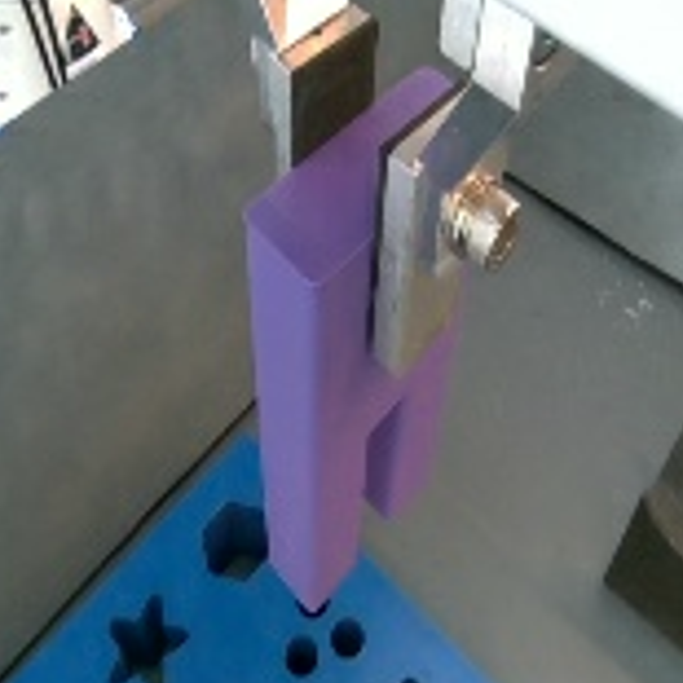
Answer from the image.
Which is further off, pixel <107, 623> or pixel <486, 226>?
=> Pixel <107, 623>.
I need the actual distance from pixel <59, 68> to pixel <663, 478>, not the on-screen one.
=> 52 cm.
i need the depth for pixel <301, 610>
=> 39 cm.
